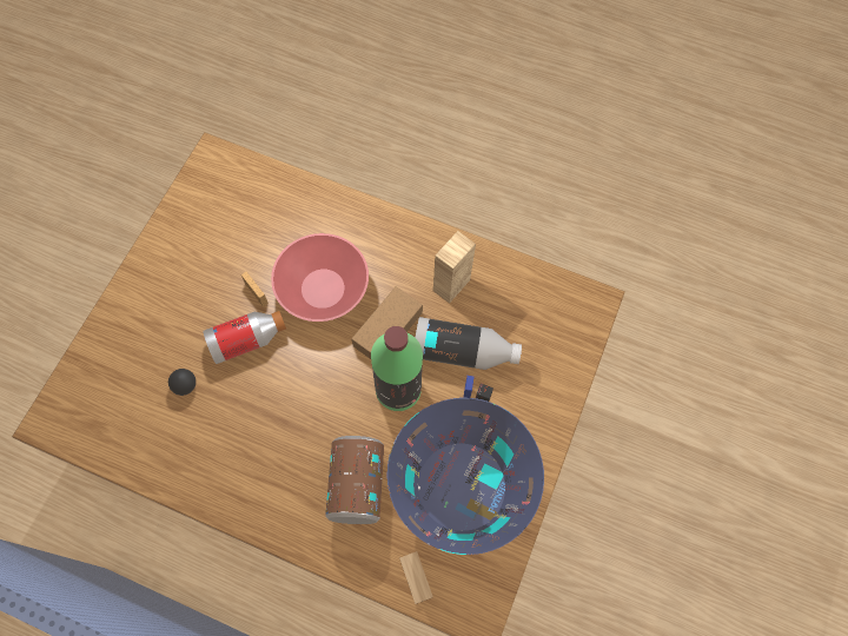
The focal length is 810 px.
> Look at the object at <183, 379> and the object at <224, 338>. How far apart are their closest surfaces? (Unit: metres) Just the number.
0.035
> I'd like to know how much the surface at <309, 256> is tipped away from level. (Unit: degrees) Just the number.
48
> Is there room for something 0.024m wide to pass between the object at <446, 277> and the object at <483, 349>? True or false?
True
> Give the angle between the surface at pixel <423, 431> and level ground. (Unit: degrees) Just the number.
66
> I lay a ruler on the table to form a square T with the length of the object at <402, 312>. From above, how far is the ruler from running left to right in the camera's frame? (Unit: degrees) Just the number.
35
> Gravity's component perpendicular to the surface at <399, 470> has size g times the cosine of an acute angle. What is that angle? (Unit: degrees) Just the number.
66
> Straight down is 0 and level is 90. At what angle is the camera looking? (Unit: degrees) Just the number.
22
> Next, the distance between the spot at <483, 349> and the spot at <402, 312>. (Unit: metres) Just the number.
0.139
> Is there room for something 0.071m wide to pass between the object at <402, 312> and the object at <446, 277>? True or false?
False
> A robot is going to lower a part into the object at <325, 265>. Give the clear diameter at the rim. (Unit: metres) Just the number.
0.141
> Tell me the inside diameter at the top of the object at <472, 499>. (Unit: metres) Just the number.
0.206
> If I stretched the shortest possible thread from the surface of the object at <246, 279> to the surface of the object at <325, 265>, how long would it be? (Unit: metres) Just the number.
0.021
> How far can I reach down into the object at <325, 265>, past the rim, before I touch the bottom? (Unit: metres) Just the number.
0.044
